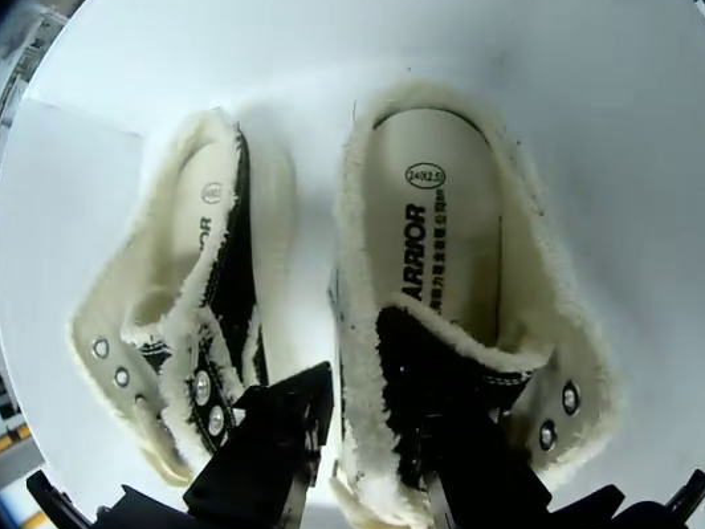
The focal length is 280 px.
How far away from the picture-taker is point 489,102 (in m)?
0.134

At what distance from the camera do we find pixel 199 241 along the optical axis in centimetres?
14.5

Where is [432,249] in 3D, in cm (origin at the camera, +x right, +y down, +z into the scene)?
(3.5, -0.6, 12.1)

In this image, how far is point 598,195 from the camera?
123 mm

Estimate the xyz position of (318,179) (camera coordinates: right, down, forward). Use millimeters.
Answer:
(-19, -48, 153)

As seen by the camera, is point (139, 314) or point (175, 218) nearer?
point (139, 314)

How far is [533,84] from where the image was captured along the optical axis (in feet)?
0.417

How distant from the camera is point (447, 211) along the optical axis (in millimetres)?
117

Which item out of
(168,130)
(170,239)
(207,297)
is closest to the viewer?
(207,297)

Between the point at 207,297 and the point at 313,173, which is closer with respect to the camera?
the point at 207,297

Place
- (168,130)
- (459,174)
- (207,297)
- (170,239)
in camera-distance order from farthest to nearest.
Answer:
(168,130), (170,239), (459,174), (207,297)

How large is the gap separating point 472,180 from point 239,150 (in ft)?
0.357

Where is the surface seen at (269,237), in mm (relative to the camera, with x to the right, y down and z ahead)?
(-48, -15, 157)

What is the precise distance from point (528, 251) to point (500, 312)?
3.6cm

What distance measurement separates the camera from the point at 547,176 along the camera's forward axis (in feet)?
0.426

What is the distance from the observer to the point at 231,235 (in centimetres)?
10.5

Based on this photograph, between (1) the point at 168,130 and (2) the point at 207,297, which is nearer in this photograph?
(2) the point at 207,297

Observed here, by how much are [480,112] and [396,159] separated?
46 millimetres

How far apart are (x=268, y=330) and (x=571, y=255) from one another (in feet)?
0.619

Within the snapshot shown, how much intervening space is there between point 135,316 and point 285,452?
96mm

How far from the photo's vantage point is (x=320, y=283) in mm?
155

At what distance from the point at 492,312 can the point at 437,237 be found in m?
0.043

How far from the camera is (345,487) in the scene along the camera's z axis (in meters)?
0.109
